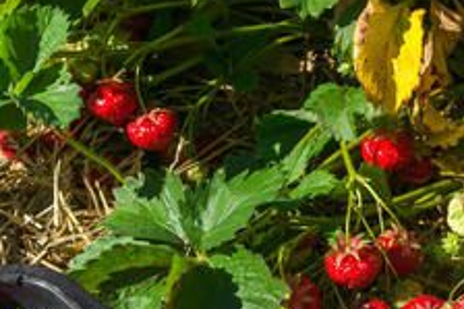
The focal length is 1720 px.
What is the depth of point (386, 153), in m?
0.902
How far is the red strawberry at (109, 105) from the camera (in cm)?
93.7
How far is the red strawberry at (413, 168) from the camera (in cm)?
92.1
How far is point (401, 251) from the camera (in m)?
0.871
